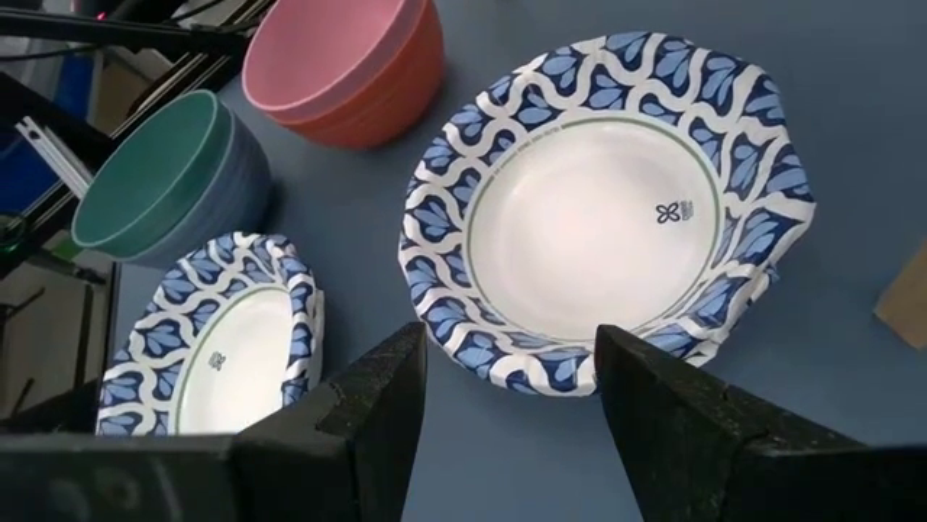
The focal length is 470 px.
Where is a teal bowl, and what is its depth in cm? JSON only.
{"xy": [152, 177], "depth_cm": 41.7}
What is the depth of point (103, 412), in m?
0.312
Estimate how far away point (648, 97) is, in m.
0.244
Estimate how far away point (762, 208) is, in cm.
17.6
